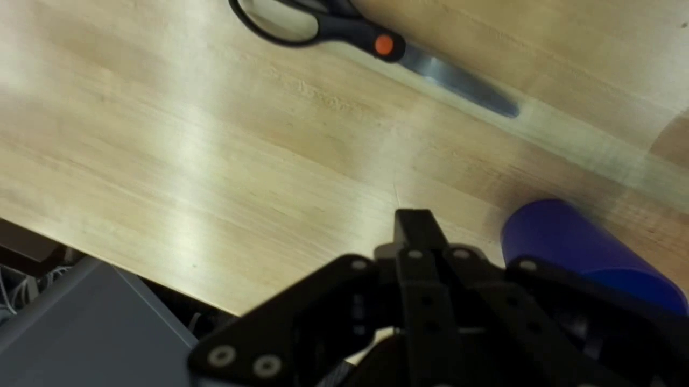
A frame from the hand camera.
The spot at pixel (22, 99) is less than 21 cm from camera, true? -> No
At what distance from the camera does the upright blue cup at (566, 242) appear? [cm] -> 22.6
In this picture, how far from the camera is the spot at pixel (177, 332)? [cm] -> 118.6
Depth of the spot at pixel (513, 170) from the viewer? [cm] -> 28.4
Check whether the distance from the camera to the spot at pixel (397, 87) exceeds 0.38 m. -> No
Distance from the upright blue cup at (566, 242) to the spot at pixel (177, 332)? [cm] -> 121.2
